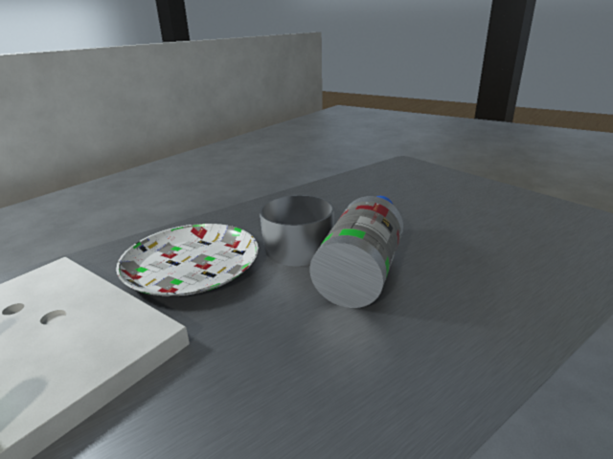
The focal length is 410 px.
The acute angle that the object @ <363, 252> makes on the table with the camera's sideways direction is 69°.
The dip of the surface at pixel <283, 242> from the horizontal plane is 88°.
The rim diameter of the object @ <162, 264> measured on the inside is 142 mm.
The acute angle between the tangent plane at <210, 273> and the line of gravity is 90°.
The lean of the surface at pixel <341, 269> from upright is 0°.
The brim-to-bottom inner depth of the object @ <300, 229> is 45 mm.
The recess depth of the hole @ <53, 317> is 5 mm.
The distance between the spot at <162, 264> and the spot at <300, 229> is 157 mm.
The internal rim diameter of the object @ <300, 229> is 77 mm.
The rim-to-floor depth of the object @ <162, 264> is 13 mm.
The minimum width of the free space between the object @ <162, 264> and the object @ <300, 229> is 8 mm.
